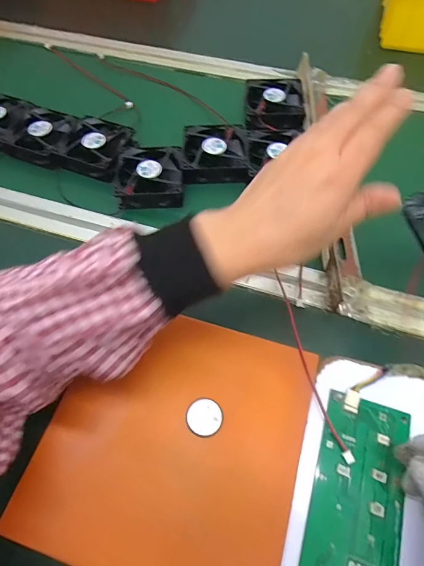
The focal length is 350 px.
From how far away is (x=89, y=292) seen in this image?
220 millimetres

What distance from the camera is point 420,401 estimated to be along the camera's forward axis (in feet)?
0.968

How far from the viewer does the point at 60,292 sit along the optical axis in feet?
0.697

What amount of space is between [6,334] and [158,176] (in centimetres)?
27.4

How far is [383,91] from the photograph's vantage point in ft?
0.787

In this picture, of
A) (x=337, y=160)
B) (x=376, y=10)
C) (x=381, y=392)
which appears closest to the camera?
(x=337, y=160)

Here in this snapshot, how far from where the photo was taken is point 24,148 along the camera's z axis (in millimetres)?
469

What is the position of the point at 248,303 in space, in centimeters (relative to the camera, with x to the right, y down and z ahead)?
(5.6, 3.2, 53.6)

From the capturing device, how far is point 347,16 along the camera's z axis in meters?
0.648

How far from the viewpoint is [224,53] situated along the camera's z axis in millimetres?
698

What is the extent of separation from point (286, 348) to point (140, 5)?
74.2cm

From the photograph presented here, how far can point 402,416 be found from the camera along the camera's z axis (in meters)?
0.286

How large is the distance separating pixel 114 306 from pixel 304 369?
0.582 feet

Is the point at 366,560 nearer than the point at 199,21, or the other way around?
the point at 366,560

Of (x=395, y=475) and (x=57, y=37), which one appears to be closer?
(x=395, y=475)

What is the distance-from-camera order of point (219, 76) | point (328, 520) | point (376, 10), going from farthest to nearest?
point (376, 10) > point (219, 76) > point (328, 520)

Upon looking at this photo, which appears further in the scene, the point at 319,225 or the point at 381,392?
the point at 381,392

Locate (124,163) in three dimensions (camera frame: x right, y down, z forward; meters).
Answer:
(-0.109, -0.149, 0.439)

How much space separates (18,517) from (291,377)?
0.235m

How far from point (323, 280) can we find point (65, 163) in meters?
0.358

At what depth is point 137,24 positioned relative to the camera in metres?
0.707

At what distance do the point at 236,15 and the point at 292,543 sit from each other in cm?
81.4

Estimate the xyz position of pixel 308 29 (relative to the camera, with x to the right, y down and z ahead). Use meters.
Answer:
(0.184, -0.483, 0.667)
